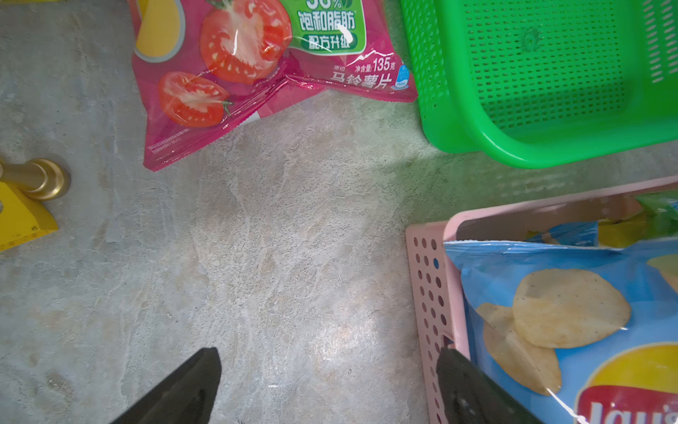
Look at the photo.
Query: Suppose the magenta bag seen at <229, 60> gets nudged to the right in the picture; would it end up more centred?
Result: yes
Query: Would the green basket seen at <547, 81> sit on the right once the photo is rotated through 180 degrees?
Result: no
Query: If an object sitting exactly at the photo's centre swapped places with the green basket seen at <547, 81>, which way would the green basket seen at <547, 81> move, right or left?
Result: left
